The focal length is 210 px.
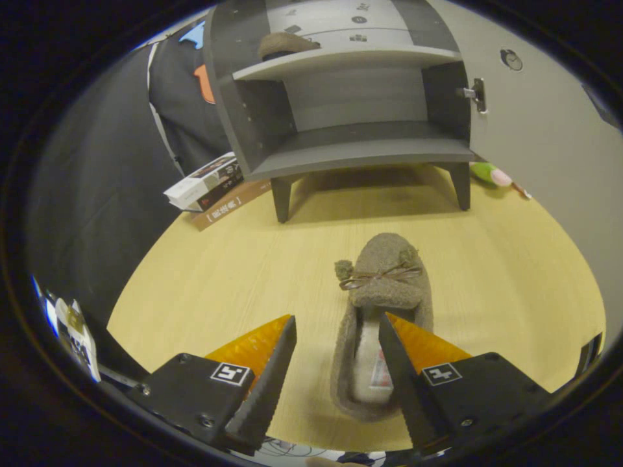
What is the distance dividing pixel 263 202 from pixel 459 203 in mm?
436

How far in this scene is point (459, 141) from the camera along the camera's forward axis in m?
0.24

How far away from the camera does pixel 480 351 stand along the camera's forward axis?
12.1 cm

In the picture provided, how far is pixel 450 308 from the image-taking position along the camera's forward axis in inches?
6.92

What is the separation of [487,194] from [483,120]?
9.63 inches

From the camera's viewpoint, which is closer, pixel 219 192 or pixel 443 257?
pixel 443 257

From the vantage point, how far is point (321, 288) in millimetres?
254

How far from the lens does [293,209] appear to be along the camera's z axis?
45.0cm

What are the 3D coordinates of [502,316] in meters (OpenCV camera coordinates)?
(0.198, 0.100, 0.138)

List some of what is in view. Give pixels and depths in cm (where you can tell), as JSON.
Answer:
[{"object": "wooden table", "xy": [226, 273], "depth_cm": 33.0}, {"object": "brown fuzzy slipper", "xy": [382, 285]}, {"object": "grey shoe cabinet", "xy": [355, 103], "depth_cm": 40.3}]

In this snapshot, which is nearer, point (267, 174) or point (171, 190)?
point (267, 174)

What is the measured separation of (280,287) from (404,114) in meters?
0.50

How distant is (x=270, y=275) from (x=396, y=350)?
9.00 inches

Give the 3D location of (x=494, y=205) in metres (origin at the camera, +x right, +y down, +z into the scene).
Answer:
(0.339, -0.066, 0.288)

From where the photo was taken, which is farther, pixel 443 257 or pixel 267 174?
pixel 267 174

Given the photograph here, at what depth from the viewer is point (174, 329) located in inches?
9.65

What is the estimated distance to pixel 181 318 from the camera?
264 millimetres

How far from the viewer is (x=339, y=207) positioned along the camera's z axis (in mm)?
410
